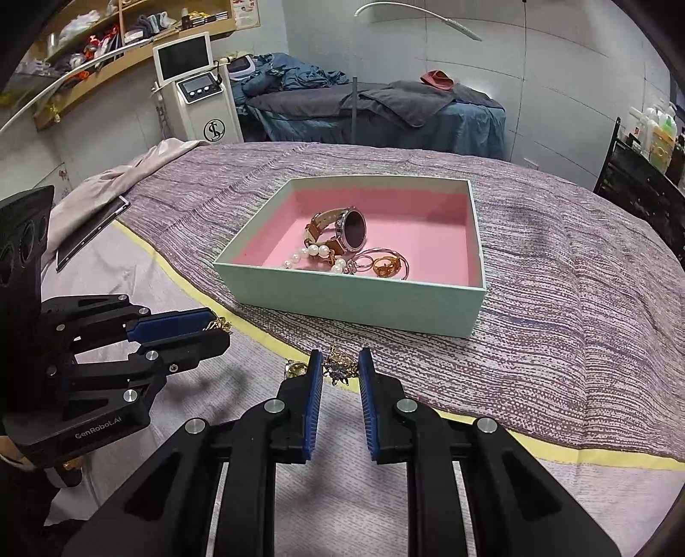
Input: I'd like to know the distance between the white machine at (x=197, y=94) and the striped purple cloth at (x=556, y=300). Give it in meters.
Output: 1.604 m
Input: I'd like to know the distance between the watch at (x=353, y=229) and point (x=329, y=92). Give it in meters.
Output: 1.225 m
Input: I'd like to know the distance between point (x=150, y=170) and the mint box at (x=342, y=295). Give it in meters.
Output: 0.723 m
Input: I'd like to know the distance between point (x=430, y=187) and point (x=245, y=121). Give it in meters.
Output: 1.827 m
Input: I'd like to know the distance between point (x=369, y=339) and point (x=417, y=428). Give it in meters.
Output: 0.111 m
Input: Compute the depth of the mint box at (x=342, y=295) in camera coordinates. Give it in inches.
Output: 6.7 in
